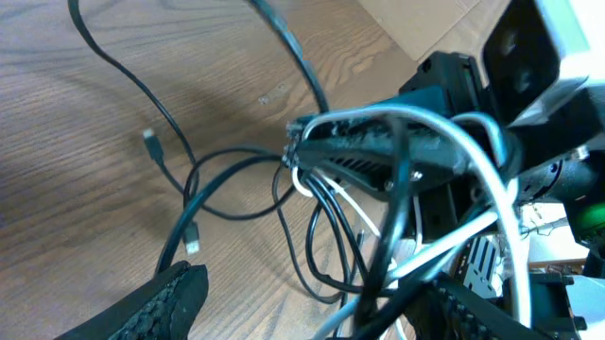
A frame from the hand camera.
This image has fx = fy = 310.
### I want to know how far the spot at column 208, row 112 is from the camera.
42.3 cm

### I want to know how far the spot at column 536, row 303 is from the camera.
34.4 cm

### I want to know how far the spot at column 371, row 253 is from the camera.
45.5 cm

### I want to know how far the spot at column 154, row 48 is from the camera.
42.8 cm

